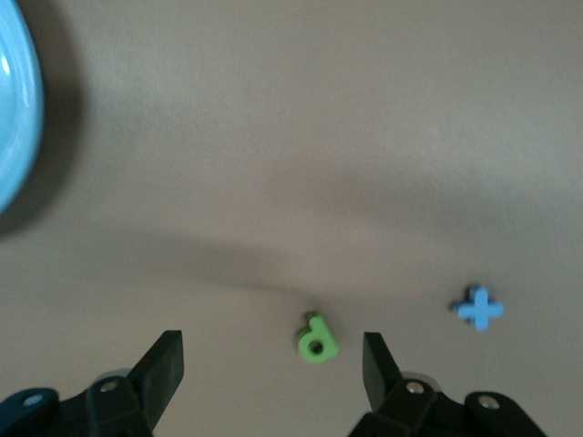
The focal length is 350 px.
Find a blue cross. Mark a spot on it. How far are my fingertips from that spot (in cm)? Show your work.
Where the fingertips would meet: pixel (272, 355), depth ≈ 16.4 cm
Blue cross: pixel (479, 309), depth ≈ 23.1 cm
Forward = object depth - fingertip depth = 23.1 - 16.4 = 6.7 cm
Right of the fingertips ≈ 13.3 cm
Down from the fingertips ≈ -0.5 cm
Distance = √(forward² + right² + down²) = √(6.7² + 13.3² + (-0.5)²) = 14.9 cm
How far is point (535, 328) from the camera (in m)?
0.242
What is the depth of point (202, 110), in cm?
20.9
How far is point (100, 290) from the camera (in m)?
0.233
